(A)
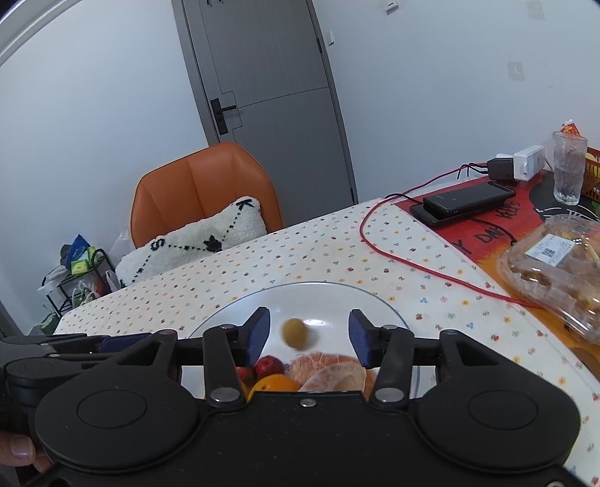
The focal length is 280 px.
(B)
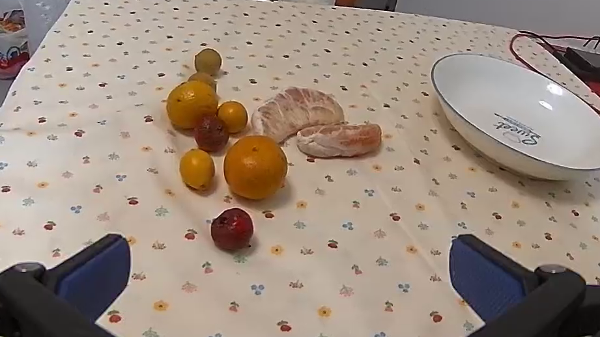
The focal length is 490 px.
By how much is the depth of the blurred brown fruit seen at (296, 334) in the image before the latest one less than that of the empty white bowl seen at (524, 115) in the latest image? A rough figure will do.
23 cm
